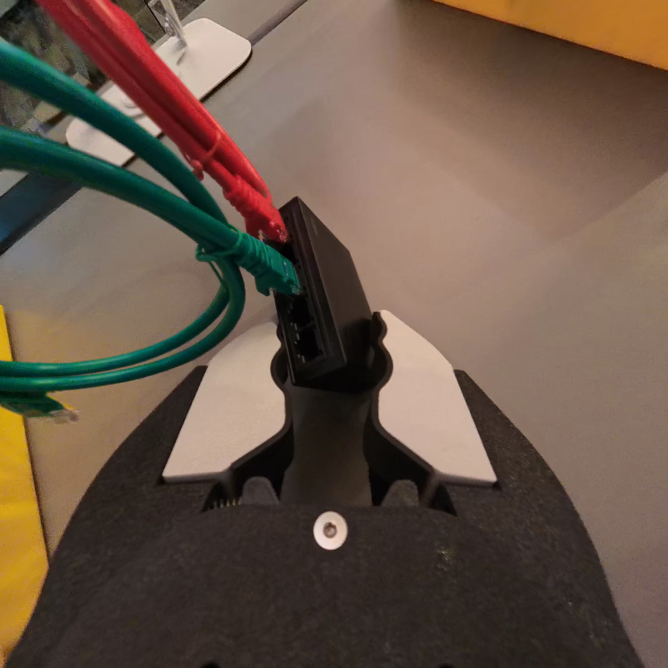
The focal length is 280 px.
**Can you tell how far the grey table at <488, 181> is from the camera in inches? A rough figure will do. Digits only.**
7

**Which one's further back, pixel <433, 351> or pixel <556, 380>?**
pixel <556, 380>

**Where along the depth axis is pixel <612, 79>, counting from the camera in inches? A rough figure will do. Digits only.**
7

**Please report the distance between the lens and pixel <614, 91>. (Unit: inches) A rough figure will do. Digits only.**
6

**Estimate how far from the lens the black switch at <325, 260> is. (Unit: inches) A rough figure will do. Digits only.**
5

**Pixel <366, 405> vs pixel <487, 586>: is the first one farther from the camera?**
yes

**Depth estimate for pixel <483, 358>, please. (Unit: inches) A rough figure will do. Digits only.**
5

